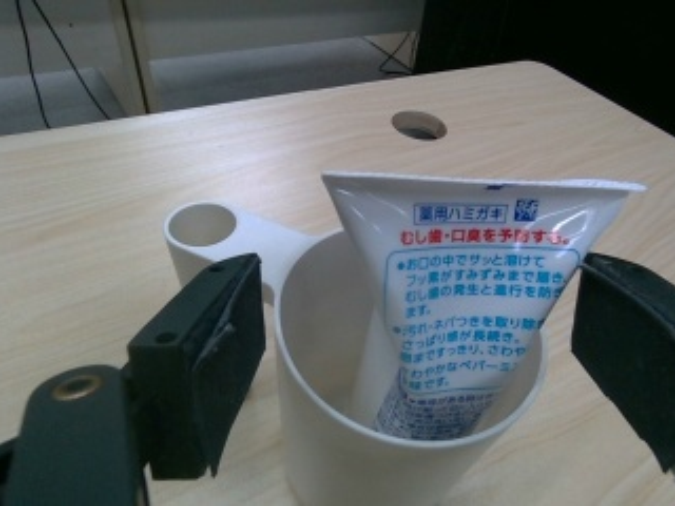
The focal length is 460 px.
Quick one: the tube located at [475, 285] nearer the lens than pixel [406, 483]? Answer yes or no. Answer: Yes.
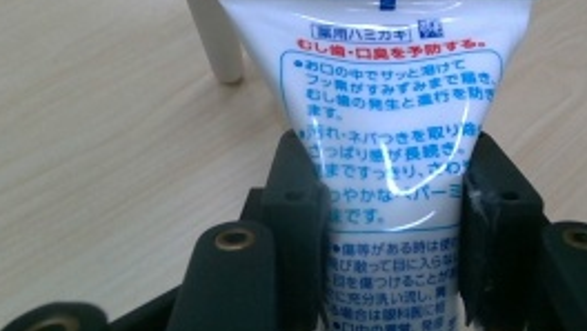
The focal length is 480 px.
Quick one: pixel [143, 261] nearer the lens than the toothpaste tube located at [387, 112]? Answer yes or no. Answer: No.
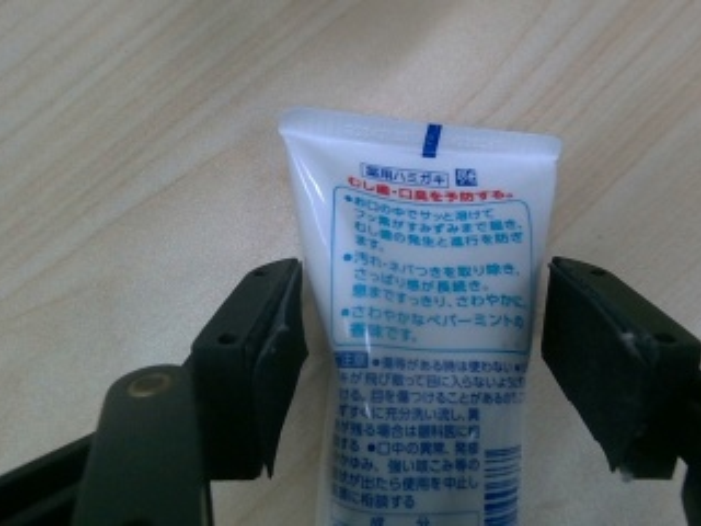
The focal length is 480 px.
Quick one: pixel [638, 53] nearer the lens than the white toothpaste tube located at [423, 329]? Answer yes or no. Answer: No.
